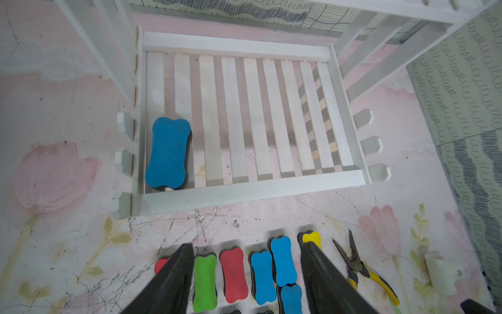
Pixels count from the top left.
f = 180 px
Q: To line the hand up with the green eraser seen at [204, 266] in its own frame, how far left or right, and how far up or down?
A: 6.8 centimetres to the left, 18.7 centimetres down
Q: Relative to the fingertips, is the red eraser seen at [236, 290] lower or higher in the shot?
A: lower
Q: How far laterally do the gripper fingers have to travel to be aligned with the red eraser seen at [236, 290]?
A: 1.8 centimetres to the left
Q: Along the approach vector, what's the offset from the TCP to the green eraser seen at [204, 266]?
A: 11.0 centimetres
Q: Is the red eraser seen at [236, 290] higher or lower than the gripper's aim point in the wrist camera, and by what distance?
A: 22.2 centimetres down
